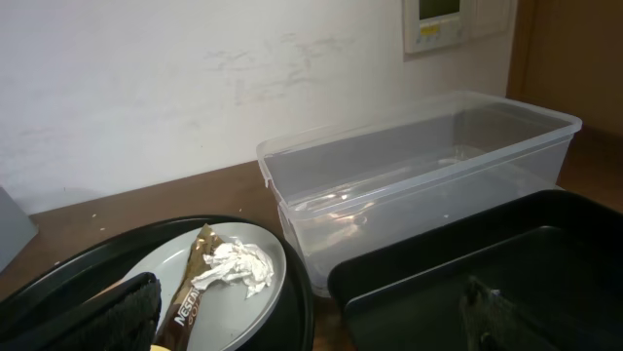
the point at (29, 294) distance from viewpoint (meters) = 0.368
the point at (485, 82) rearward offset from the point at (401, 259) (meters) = 0.384
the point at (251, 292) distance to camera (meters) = 0.321
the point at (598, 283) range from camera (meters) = 0.271
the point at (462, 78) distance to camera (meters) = 0.667
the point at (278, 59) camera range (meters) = 0.567
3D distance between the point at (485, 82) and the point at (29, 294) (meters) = 0.850
